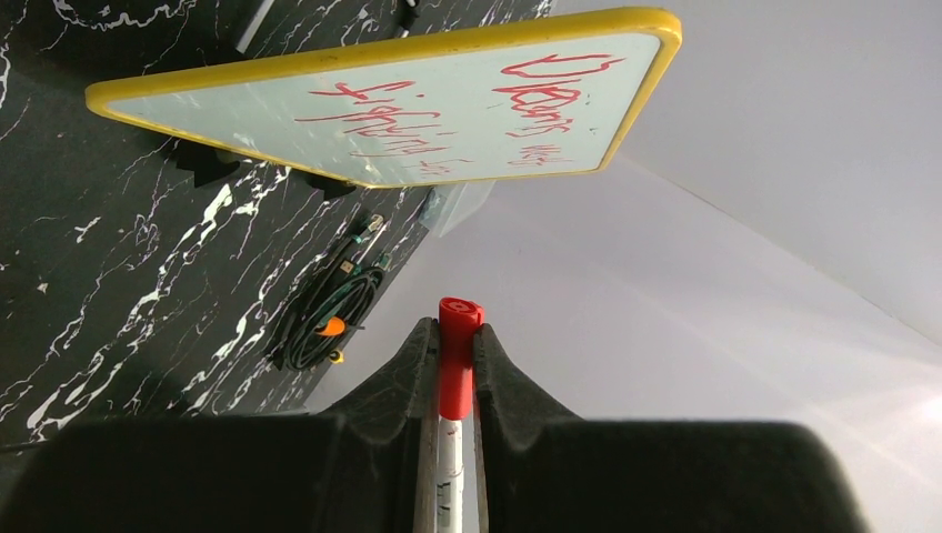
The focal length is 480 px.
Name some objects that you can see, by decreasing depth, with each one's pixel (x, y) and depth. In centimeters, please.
1. orange plastic object: [334, 327], 61.9 cm
2. coiled black cable: [299, 345], 55.5 cm
3. whiteboard with yellow frame: [559, 94], 19.1 cm

